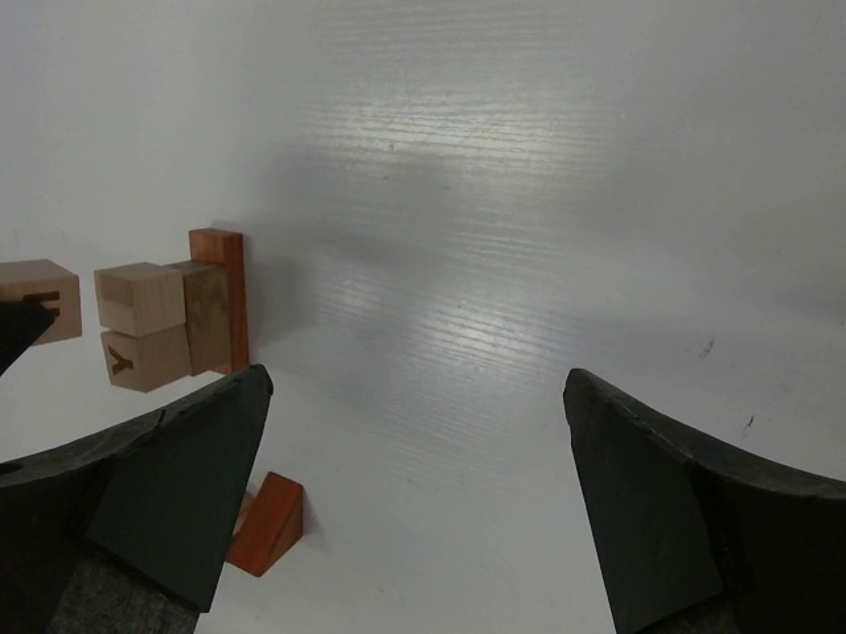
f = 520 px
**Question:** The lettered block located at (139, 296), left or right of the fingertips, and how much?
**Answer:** From here, 5.5 inches left.

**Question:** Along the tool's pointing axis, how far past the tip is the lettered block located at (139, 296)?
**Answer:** It's 3.4 inches.

